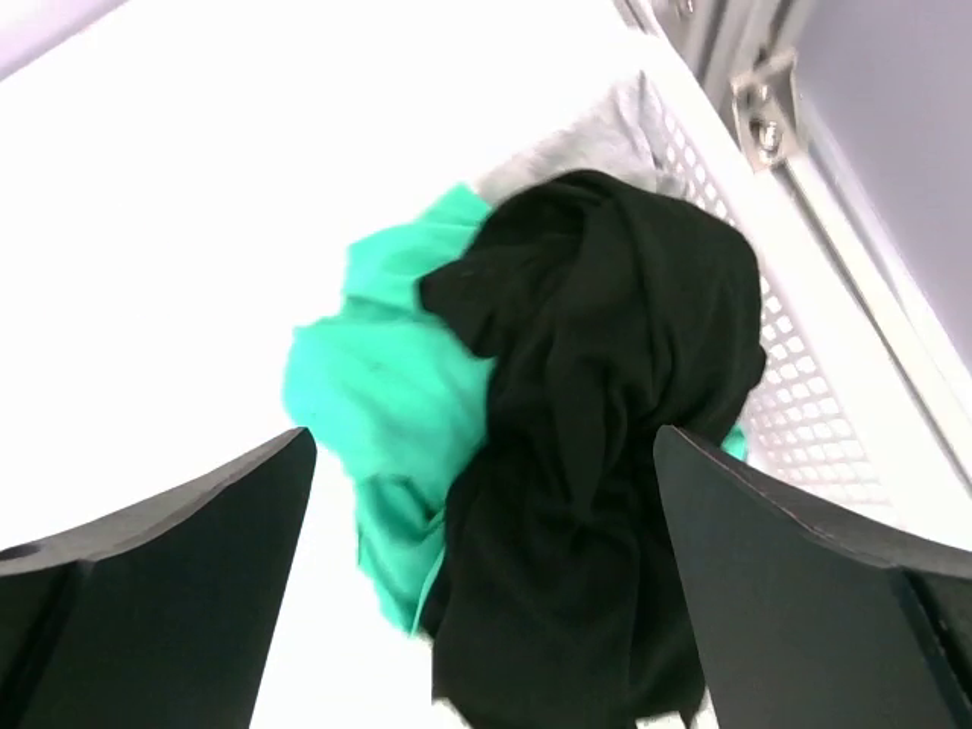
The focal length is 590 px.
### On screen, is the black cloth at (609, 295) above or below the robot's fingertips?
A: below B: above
B

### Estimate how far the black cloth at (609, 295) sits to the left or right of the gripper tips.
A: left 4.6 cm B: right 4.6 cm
B

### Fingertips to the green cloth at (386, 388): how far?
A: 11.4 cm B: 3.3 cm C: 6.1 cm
A

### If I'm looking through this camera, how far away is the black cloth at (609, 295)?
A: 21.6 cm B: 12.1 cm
A

